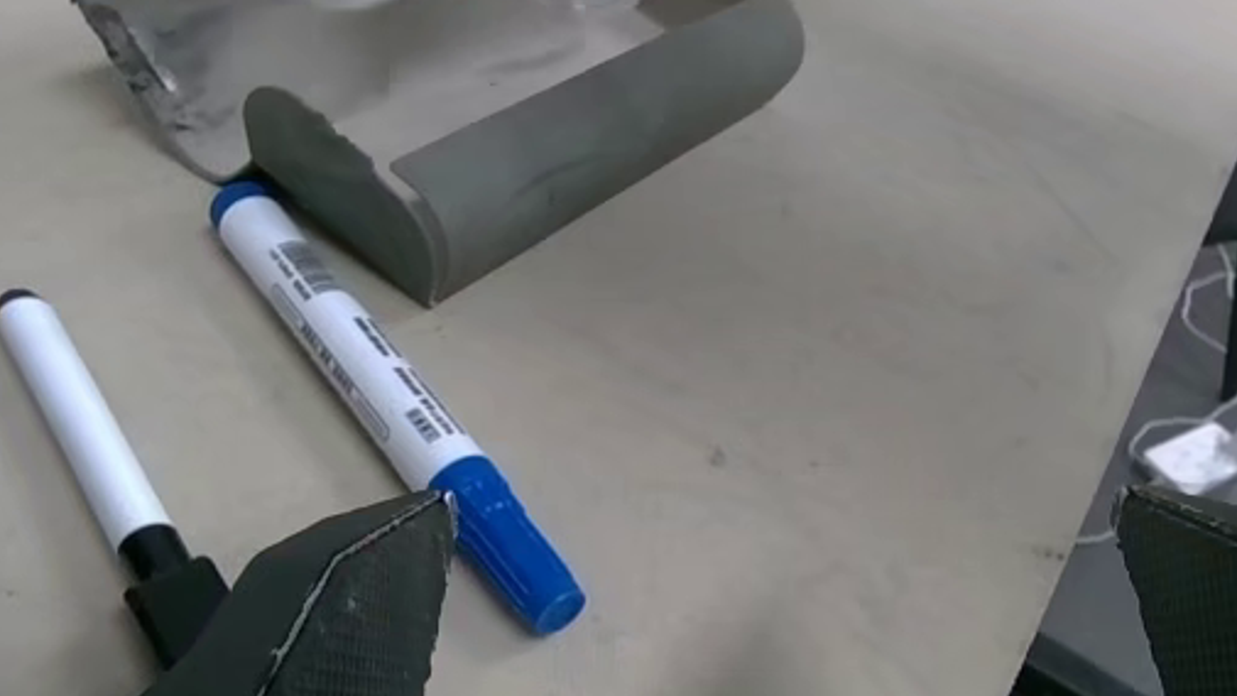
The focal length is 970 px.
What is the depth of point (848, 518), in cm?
15.1
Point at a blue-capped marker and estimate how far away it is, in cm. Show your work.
Pixel: (427, 447)
Edge pixels: (367, 429), (424, 383)
Size in pixels = sqrt((424 - 367)^2 + (429 - 383)^2) = 73 px
True size: about 1.1 cm
Depth = focal length * true size / size in pixels = 970 * 1.1 / 73 = 14.6 cm
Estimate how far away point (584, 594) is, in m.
0.132
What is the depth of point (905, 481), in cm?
15.9
